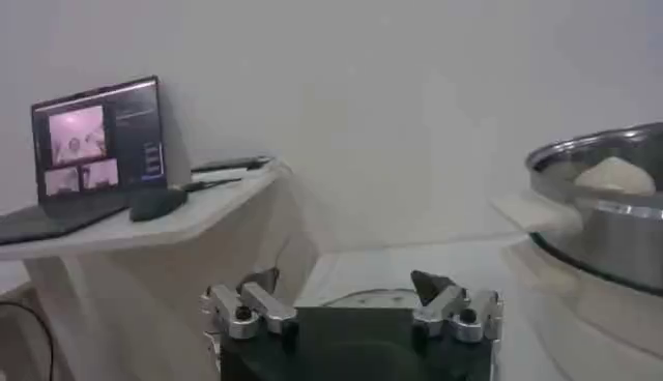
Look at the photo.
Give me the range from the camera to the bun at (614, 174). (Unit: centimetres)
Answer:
Its depth is about 36.9 cm.
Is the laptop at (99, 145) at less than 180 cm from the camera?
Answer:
Yes
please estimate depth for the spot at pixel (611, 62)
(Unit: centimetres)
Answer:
I'd estimate 56.5 cm.
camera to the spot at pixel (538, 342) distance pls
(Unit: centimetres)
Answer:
I'd say 40.9 cm.
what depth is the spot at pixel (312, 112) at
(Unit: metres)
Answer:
The camera is 0.710 m from the spot at pixel (312, 112).
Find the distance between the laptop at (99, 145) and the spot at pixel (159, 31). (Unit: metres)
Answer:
0.291 m
